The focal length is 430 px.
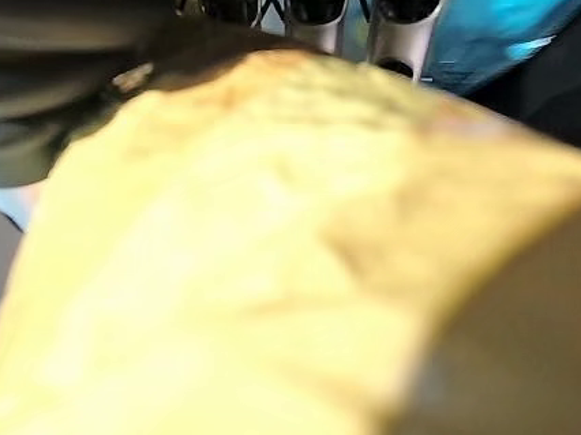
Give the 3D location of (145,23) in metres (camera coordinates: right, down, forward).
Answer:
(-0.024, -0.032, 0.069)

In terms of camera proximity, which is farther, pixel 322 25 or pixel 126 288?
pixel 322 25

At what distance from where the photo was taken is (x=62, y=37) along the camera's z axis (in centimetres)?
6.1

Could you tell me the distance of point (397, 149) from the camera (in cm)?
7.1

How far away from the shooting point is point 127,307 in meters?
0.061

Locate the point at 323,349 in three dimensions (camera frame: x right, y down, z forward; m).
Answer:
(0.004, 0.016, 0.053)

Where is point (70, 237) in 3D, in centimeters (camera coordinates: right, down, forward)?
(-3.8, 0.4, 7.1)

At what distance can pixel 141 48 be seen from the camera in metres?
0.077

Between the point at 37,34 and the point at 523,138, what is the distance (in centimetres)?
7.6

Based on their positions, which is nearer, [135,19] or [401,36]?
[135,19]

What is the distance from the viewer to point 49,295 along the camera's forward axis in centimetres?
6.7

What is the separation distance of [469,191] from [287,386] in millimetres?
38

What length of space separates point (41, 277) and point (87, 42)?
0.040 metres

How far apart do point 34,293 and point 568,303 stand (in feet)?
0.255

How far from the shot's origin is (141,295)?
6.2cm

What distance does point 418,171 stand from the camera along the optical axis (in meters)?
0.068

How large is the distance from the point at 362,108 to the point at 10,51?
0.188 feet

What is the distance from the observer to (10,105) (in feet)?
0.217

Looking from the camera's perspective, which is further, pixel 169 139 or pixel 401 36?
pixel 401 36

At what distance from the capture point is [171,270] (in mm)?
63
